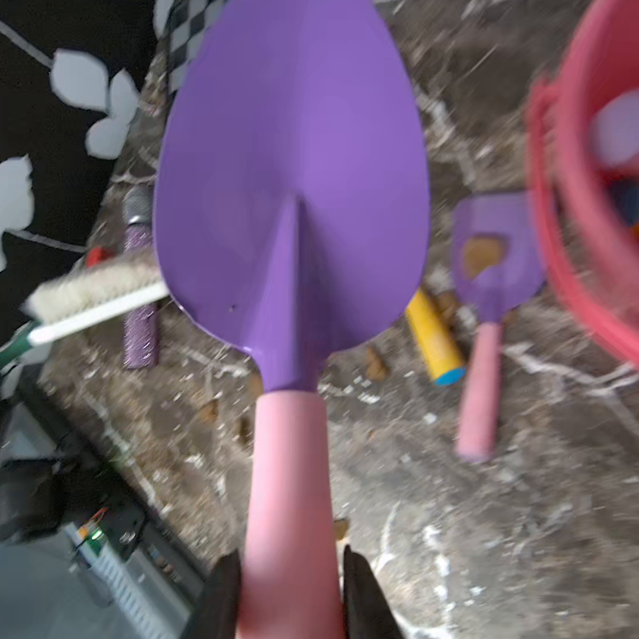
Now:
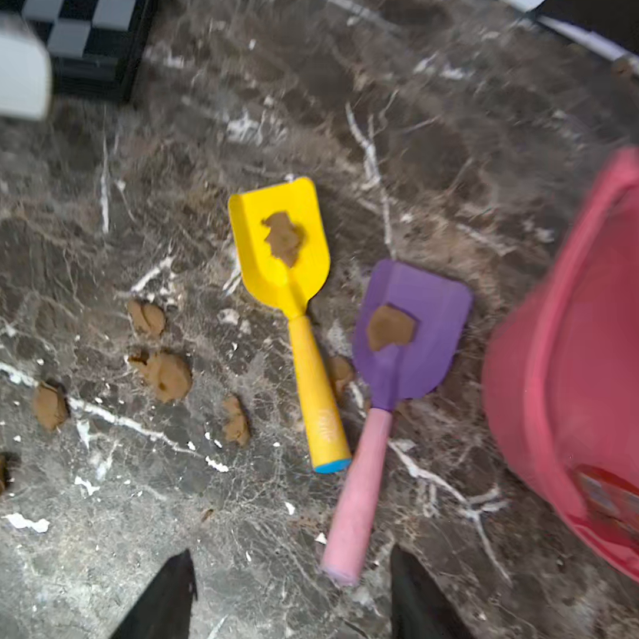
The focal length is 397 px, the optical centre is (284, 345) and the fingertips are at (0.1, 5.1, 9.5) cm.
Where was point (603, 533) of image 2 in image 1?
out of view
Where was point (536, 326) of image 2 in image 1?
[539, 218]
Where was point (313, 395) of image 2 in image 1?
[423, 327]
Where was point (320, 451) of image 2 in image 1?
[434, 367]
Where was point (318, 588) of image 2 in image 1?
[466, 474]
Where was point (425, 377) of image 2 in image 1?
[526, 284]
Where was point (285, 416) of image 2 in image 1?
[411, 351]
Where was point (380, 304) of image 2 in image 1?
[467, 237]
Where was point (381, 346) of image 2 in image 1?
[478, 272]
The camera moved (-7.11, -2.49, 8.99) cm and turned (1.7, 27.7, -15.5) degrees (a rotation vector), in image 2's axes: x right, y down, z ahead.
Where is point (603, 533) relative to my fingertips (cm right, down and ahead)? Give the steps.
Same point in image 1: out of view, so can't triangulate
Depth by eye ≈ 18.6 cm
Right of the camera ≈ 15.0 cm
Down from the camera ≈ 8.2 cm
From the fingertips = (right, down, depth) - fingertips = (15.0, 8.2, 18.6) - (0.1, 5.1, 9.5) = (14.9, 3.1, 9.1) cm
If I closed now, would that point be between the fingertips? no
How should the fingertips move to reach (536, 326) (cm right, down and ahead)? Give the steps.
Same point in image 1: (539, 218)
Lens distortion: small
Without the rotation = (539, 218) rotated by (-1.7, -27.7, 15.5) degrees = (338, 288)
Parallax in x = 338 - 536 = -198 px
Pixels from centre = 338 - 284 = 54 px
Depth = (focal length · move right - pixels from centre · move ahead) / parallax = (397 · (-7.11) - 54 · 8.99) / (-198) = (-2822.67 - 485.46) / (-198) = -3308.13 / (-198) = 16.7 cm
Right of the camera = (x - centre x) · depth / focal length = (536 - 284) · 16.7 / 397 = 10.6 cm
Down from the camera = (y - centre y) · depth / focal length = (326 - 345) · 16.7 / 397 = -0.8 cm
From the fingertips = (right, down, depth) - fingertips = (10.6, -0.8, 16.7) - (0.1, 5.1, 9.5) = (10.5, -5.9, 7.2) cm
If I closed now, would that point be between the fingertips? no
